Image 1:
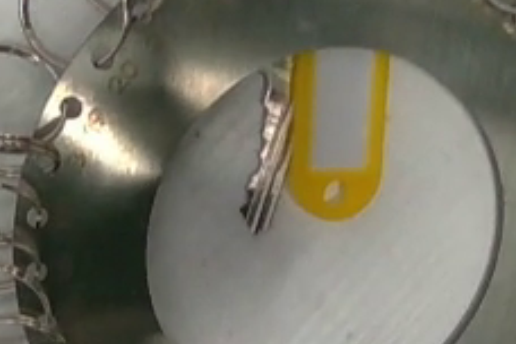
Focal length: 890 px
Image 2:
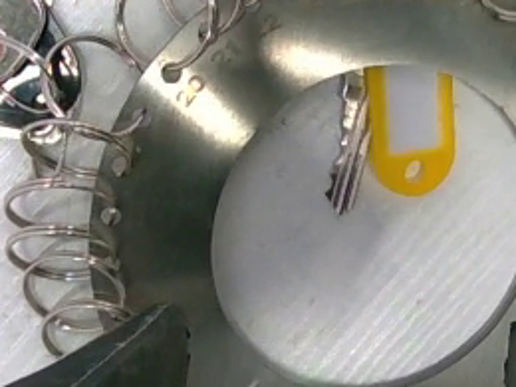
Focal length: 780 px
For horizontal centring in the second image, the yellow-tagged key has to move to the left.
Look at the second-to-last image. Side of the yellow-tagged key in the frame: right.
